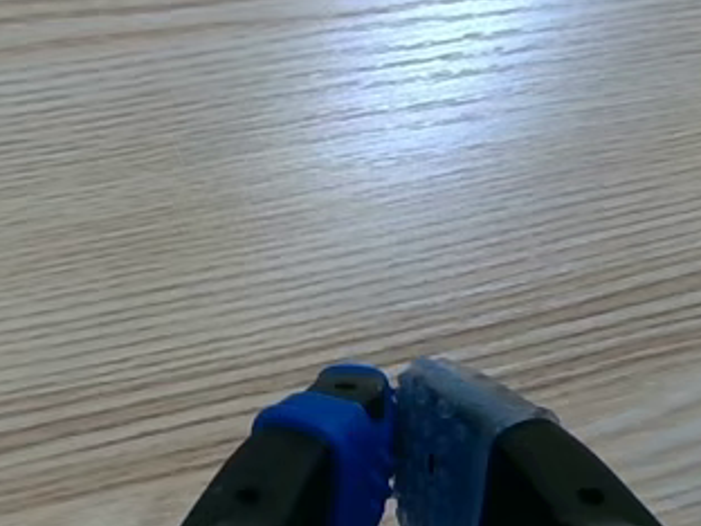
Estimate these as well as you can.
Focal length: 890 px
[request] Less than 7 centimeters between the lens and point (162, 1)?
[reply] Nope.
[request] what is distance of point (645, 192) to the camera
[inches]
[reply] 7.5 inches, roughly.
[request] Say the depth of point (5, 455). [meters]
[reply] Looks like 0.152 meters.
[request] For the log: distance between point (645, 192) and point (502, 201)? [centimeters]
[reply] My estimate is 3.2 centimeters.
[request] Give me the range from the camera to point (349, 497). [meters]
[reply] Depth: 0.110 meters.
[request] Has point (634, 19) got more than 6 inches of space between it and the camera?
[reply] Yep.
